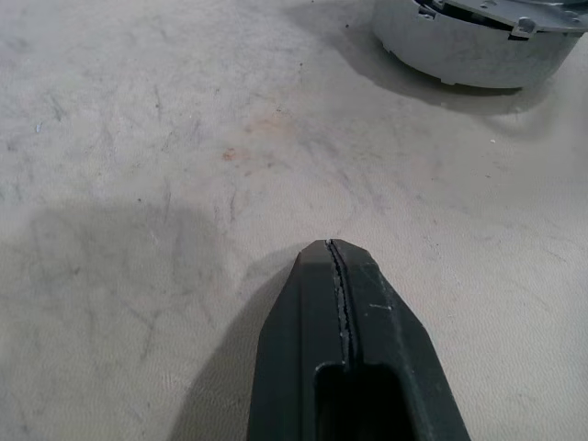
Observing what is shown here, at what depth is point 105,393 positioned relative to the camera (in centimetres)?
7.0

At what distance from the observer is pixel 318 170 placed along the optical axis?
0.366ft

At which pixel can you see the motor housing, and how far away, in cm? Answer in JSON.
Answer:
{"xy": [469, 41], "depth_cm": 11.6}

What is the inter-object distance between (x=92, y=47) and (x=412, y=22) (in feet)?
0.397

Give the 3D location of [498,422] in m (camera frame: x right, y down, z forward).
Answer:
(0.040, 0.040, 0.070)

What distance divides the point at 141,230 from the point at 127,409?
1.70 inches

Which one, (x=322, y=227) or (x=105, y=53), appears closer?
(x=322, y=227)

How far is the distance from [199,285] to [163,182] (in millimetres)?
36

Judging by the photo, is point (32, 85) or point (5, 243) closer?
point (5, 243)

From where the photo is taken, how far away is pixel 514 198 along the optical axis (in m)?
0.110

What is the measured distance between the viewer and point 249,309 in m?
0.078

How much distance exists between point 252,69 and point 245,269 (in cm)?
8.8

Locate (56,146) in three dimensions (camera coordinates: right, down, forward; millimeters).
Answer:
(-72, -22, 109)

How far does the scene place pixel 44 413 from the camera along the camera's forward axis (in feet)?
0.220

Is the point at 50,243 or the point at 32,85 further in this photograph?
the point at 32,85

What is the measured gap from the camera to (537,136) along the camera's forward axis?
0.126 m

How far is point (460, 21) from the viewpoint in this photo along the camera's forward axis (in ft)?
0.369

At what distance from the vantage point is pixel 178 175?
0.347 feet
